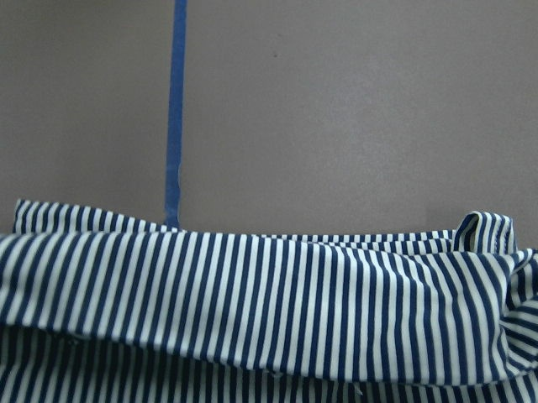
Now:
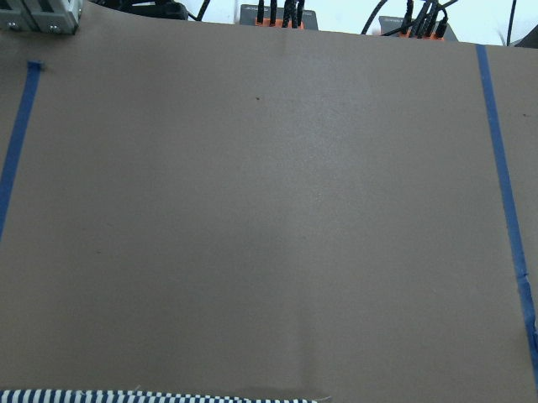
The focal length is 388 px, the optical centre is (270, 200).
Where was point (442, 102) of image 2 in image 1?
out of view
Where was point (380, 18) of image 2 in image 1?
out of view
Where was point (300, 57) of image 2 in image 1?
out of view
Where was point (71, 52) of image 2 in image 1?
out of view
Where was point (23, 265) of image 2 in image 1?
[208, 69]
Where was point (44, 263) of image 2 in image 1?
[227, 66]
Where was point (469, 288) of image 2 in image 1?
out of view
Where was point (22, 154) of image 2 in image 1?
out of view
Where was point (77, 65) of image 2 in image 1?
out of view
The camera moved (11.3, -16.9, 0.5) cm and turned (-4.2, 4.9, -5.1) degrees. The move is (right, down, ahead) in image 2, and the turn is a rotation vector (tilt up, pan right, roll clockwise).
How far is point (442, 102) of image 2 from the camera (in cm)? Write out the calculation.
In image 1: out of view, so can't triangulate
Depth by eye ≈ 35.4 cm
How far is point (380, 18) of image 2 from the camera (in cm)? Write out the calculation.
In image 1: out of view, so can't triangulate
Depth by eye ≈ 49.0 cm
